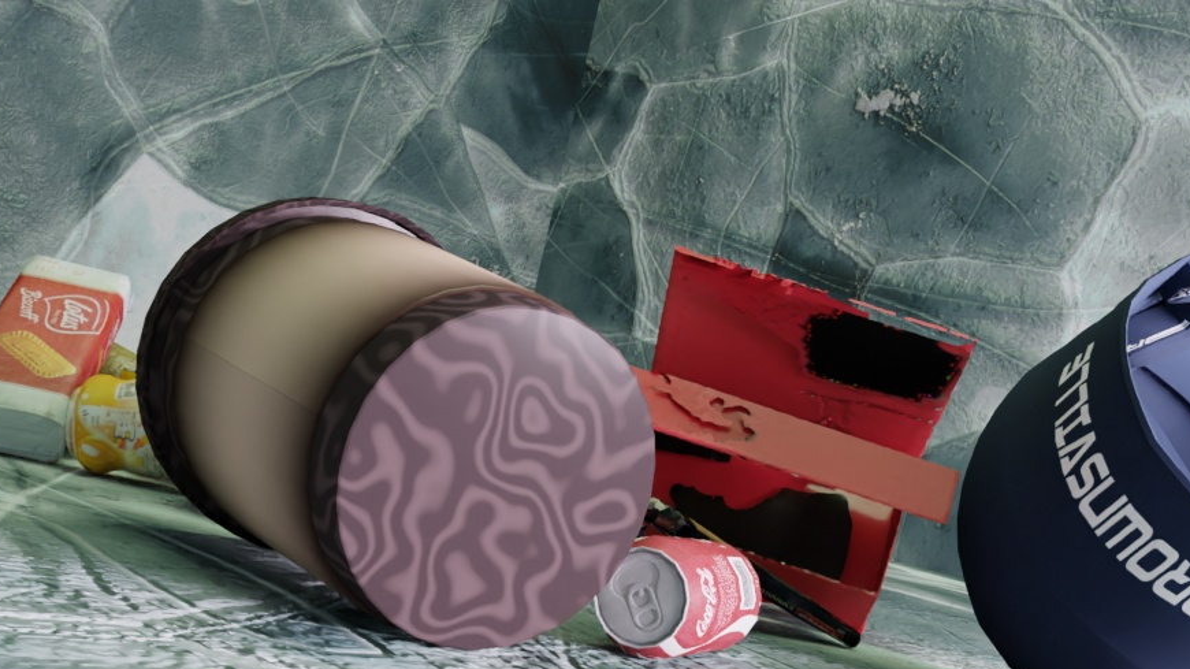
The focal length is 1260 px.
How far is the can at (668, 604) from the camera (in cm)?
57.0
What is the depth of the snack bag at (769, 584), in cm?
77.6
